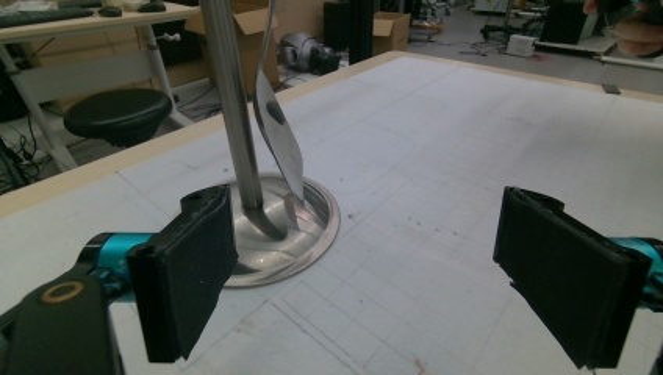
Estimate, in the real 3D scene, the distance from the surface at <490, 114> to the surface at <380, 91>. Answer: 17.2 centimeters
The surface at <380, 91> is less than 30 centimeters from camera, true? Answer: No
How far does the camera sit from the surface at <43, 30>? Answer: 112.4 centimeters
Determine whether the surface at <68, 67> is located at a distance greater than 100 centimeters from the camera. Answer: Yes
